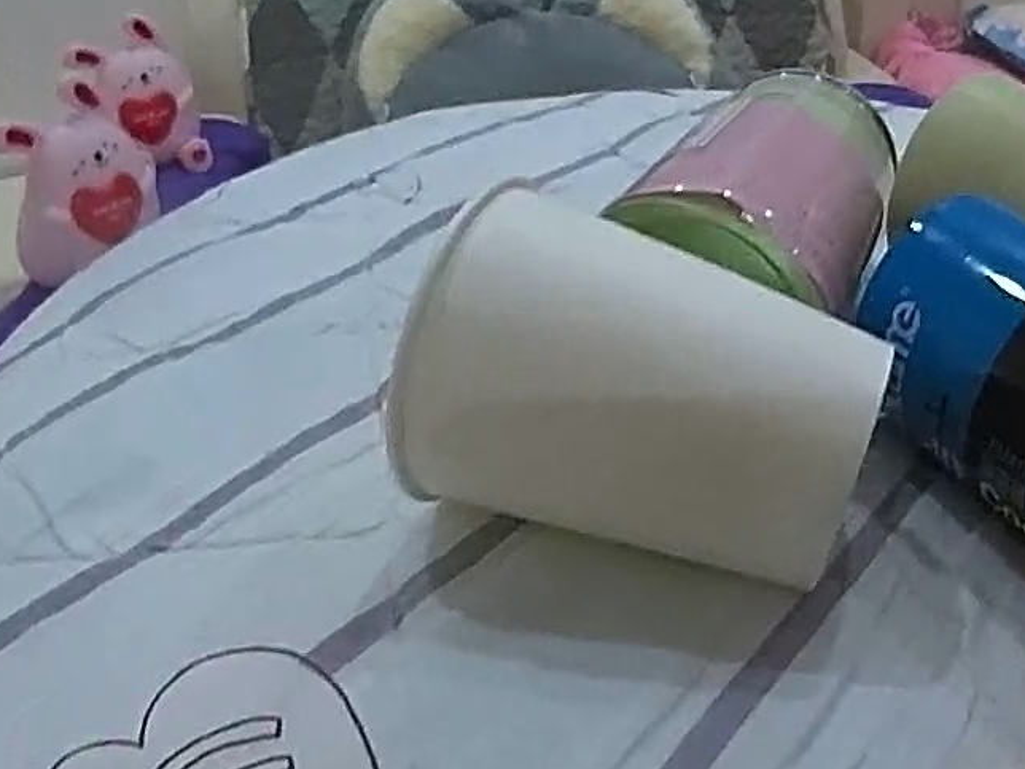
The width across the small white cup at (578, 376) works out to 6 cm.
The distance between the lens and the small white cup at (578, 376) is 18 cm.
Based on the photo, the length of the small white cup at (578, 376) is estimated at 9 cm.
